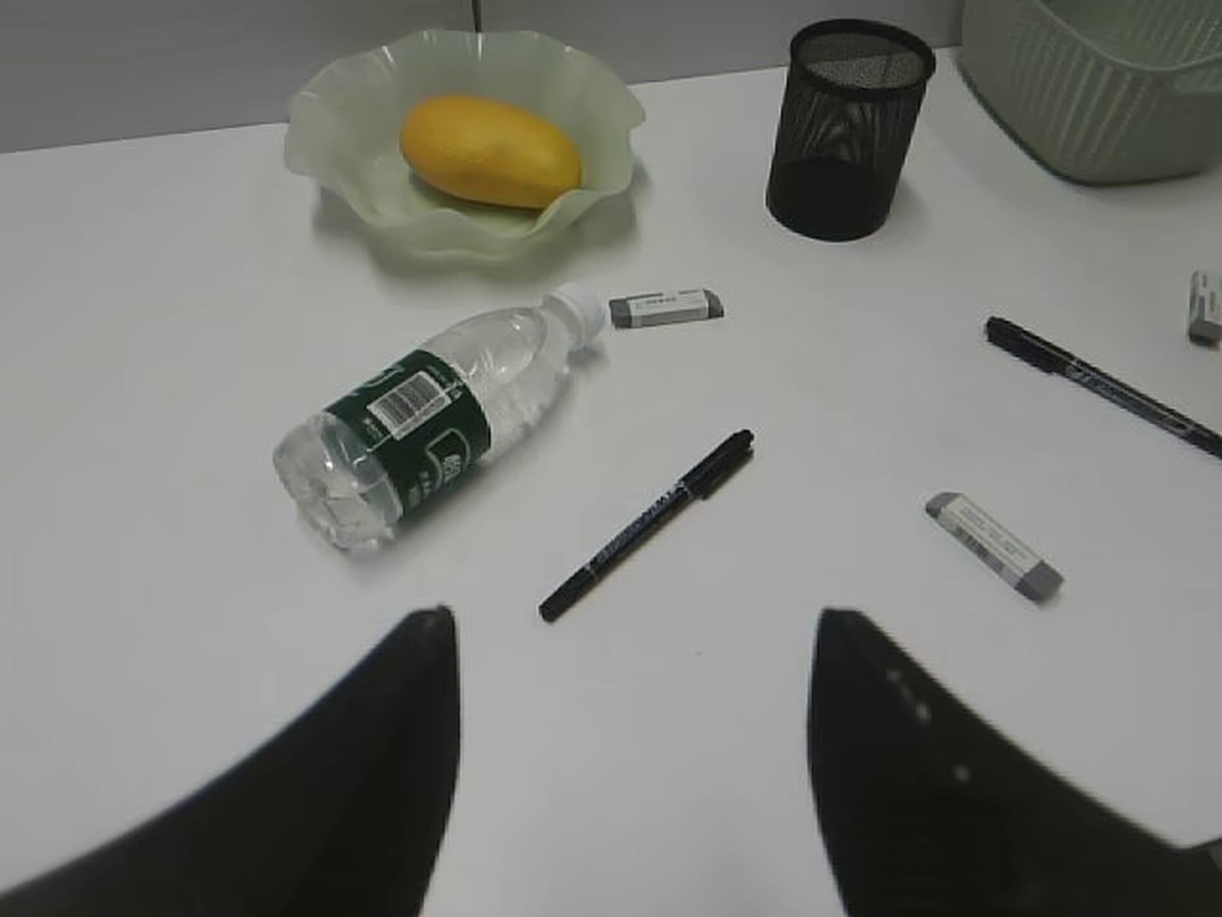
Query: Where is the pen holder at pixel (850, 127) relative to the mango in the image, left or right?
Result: right
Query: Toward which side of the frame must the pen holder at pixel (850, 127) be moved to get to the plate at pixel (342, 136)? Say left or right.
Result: left
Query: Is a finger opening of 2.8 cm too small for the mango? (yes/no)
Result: Yes
